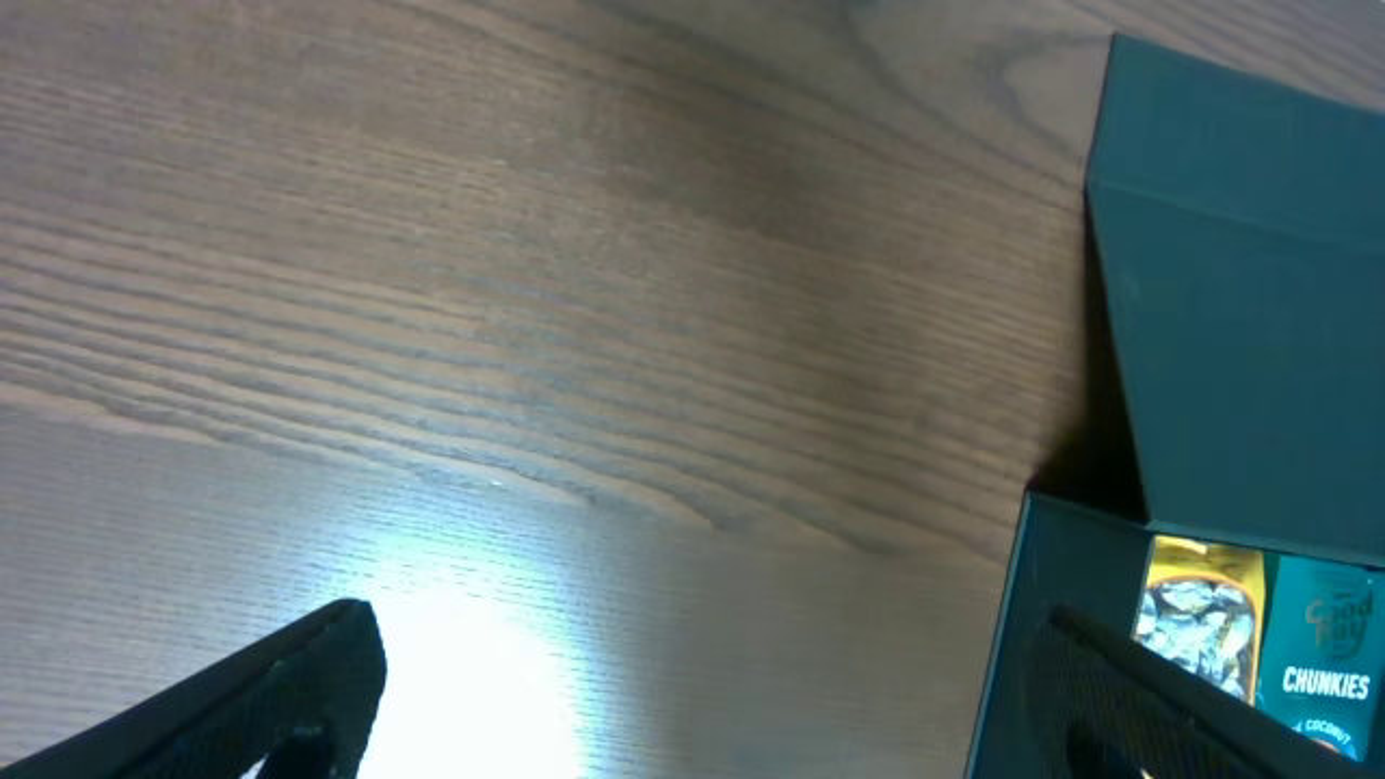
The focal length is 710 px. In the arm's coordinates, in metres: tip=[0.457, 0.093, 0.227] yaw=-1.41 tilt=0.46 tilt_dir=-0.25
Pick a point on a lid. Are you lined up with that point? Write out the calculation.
Lid: at (1238, 163)
Spot straight below the gripper: (594, 446)
Error right in the picture ≈ 0.346 m
Error up in the picture ≈ 0.154 m
Picture right, in the arm's axes = (cos(yaw), sin(yaw)) = (cos(-1.41), sin(-1.41)) = (0.160, -0.987)
Picture up, in the arm's axes = (-sin(yaw), cos(yaw)) = (0.987, 0.160)
Move = error right × picture right + error up × picture up = 0.346 × (0.160, -0.987) + 0.154 × (0.987, 0.160) = (0.207, -0.317) m
New position = tip + move = (0.457, 0.093) + (0.207, -0.317) = (0.664, -0.224) m
Length of the move = √(0.207² + (-0.317)²) = 0.379 m
Lined up (within 0.02 m)? 0.379 ≥ 0.02, so no
